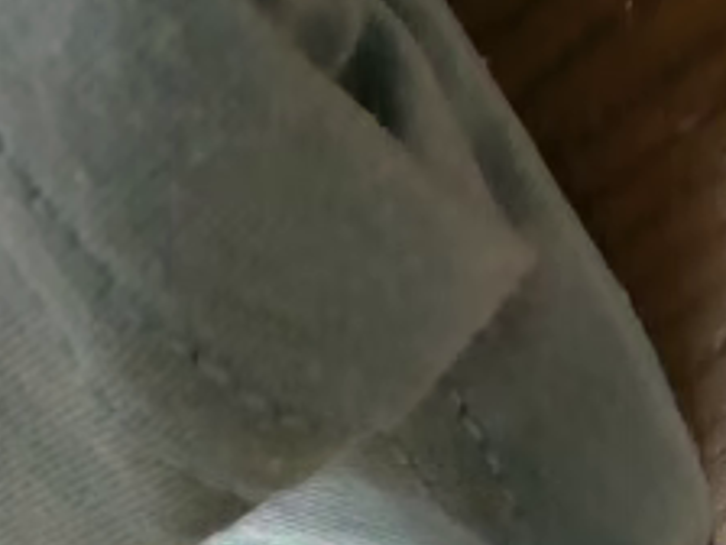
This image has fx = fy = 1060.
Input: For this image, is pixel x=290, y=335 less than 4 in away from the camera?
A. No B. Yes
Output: B
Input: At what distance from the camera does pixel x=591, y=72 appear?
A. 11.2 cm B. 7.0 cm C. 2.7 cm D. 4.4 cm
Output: B
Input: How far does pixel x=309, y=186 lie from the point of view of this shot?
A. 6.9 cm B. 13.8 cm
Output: A
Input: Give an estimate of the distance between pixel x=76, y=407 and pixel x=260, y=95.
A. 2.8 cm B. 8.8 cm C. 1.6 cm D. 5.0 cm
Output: A
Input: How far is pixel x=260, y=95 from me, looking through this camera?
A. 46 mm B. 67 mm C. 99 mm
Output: B
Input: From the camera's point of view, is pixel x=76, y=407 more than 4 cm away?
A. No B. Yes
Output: B
